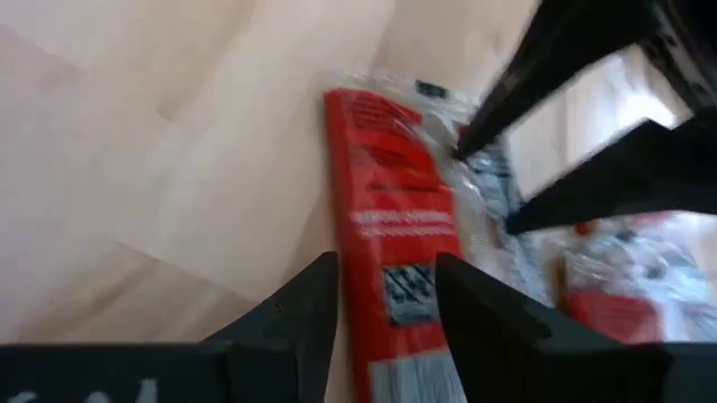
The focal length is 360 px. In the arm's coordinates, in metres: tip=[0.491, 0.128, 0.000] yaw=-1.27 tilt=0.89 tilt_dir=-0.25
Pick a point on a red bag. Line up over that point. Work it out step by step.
Red bag: at (385, 213)
Spot straight below the gripper: (390, 265)
Error right in the picture ≈ -0.003 m
Error up in the picture ≈ 0.015 m
Picture right, in the arm's axes = (cos(yaw), sin(yaw)) = (cos(-1.27), sin(-1.27)) = (0.296, -0.955)
Picture up, in the arm's axes = (-sin(yaw), cos(yaw)) = (0.955, 0.296)
Move = error right × picture right + error up × picture up = -0.003 × (0.296, -0.955) + 0.015 × (0.955, 0.296) = (0.013, 0.007) m
New position = tip + move = (0.491, 0.128) + (0.013, 0.007) = (0.504, 0.135) m
Distance to move = √(0.013² + 0.007²) = 0.015 m
Lined up already (within 0.02 m)? 0.015 < 0.02, so yes
